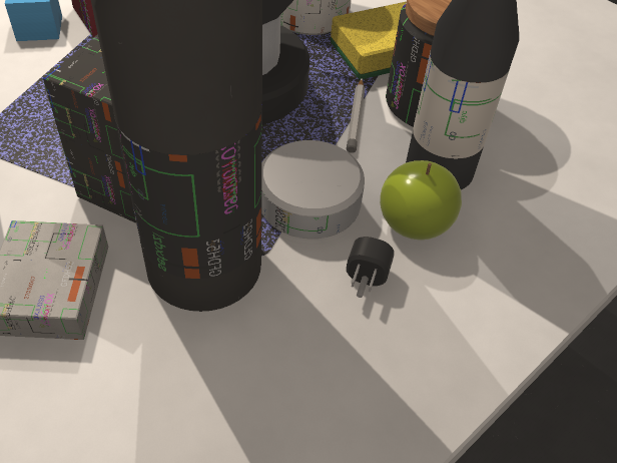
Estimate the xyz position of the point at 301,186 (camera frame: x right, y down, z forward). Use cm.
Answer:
(-0.5, -3.5, 54.0)

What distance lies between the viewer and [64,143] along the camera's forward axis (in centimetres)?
52.0

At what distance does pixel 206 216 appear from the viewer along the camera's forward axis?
425mm

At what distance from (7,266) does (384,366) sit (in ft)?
0.90

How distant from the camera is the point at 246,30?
34.7 centimetres

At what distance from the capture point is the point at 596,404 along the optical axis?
1.50m

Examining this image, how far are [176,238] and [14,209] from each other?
196 millimetres

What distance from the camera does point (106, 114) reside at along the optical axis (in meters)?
0.47

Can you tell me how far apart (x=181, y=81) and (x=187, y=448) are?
231 mm

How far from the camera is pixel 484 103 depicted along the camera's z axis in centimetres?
52.4

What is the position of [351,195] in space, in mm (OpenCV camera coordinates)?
(33, -27, 536)

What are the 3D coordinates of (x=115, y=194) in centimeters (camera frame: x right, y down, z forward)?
(-15.1, -2.9, 53.6)

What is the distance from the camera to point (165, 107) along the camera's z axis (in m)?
0.36

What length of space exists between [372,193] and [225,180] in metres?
0.21

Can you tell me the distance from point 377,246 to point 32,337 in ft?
0.83

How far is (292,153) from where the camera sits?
0.56 metres

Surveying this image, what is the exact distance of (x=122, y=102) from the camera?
370 mm
